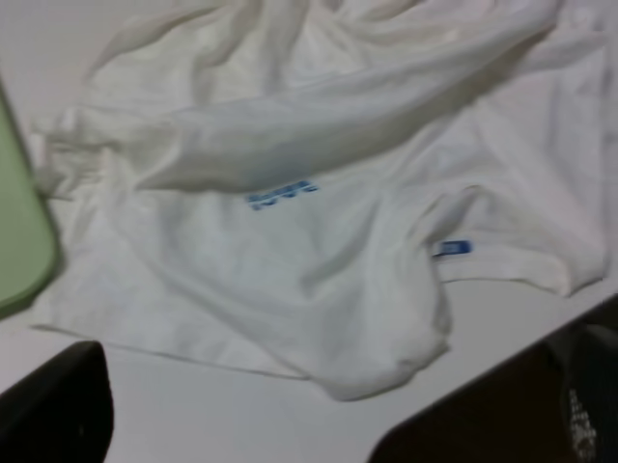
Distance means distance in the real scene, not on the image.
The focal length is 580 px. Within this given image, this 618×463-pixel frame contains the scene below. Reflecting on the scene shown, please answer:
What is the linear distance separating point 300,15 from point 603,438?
51.6cm

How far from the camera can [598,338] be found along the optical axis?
0.115 metres

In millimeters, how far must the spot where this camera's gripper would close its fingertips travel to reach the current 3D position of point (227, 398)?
259

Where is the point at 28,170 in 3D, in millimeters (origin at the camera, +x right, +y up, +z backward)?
(-211, 48, -438)

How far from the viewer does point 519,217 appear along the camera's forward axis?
0.462 m

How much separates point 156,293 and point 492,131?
1.023 feet

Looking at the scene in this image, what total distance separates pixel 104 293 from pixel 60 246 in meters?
0.050

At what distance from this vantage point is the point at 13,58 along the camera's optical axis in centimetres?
50.1

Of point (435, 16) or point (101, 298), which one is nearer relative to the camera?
point (101, 298)

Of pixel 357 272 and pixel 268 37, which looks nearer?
pixel 357 272

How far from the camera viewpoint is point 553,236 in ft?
1.499

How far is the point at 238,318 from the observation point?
392 mm

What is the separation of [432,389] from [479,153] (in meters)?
0.210

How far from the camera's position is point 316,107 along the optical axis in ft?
1.449

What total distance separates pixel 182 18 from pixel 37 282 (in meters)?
0.282

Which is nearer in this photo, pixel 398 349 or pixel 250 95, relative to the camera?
pixel 398 349

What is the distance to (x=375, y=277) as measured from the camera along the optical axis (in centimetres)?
41.7

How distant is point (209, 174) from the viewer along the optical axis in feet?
1.380

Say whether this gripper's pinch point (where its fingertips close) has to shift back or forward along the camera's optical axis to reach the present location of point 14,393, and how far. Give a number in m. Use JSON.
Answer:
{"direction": "back", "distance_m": 0.024}

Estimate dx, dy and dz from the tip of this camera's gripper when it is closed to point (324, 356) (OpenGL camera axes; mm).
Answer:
(4, -50, -261)

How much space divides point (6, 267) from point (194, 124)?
0.157 meters

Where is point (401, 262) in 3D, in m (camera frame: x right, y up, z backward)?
(0.063, -0.020, -0.422)

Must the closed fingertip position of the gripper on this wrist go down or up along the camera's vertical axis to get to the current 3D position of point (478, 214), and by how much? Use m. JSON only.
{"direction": "up", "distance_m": 0.046}

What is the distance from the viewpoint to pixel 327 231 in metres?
0.429

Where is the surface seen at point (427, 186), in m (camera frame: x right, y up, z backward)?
(0.089, 0.038, -0.463)
